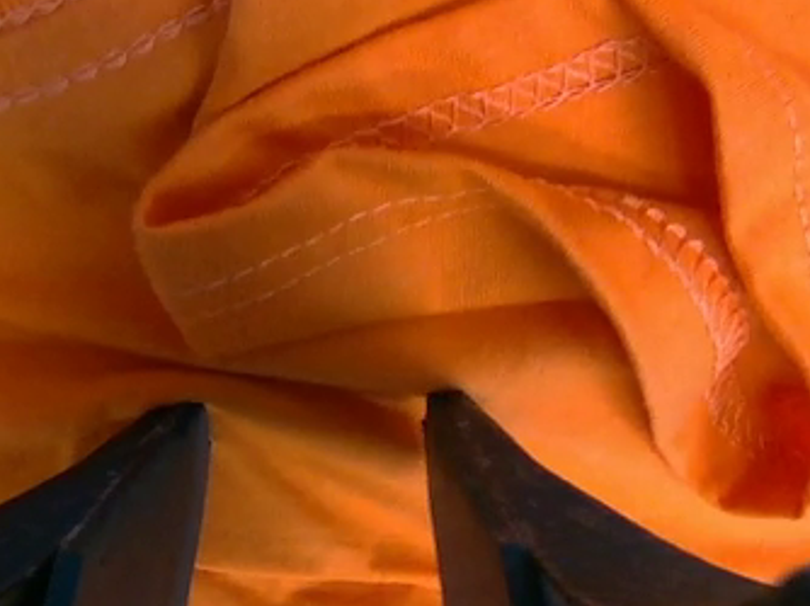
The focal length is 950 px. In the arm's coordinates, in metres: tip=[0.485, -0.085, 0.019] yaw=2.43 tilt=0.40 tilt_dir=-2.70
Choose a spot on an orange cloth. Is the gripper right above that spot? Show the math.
Orange cloth: pixel (622, 73)
Where the gripper would land: (309, 402)
Gap right in the image ≈ 0.043 m
Gap up in the image ≈ 0.051 m
Image right, in the arm's axes = (cos(yaw), sin(yaw)) = (cos(2.43), sin(2.43)) = (-0.757, 0.653)
Image up, in the arm's axes = (-sin(yaw), cos(yaw)) = (-0.653, -0.757)
Move = gap right * image right + gap up * image up = 0.043 * (-0.757, 0.653) + 0.051 * (-0.653, -0.757) = (-0.066, -0.011) m
New position = tip + move = (0.485, -0.085) + (-0.066, -0.011) = (0.419, -0.096) m
Length of the move = sqrt((-0.066)^2 + (-0.011)^2) = 0.067 m
Lined up (within 0.02 m)? 0.067 >= 0.02, so no
